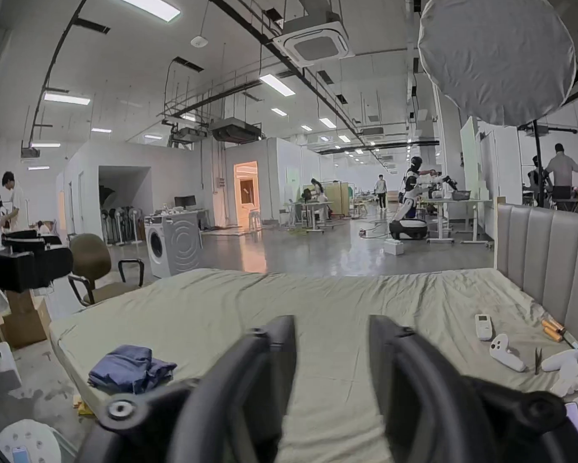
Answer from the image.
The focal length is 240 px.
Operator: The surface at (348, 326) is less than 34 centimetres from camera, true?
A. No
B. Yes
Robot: A.
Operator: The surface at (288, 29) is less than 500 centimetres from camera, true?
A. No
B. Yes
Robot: B.
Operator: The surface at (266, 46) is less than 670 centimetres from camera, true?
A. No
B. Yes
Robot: B.
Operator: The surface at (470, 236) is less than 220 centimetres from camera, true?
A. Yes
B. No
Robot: B.
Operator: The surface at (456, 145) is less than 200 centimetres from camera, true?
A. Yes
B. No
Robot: B.
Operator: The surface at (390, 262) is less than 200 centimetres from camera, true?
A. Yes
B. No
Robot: B.
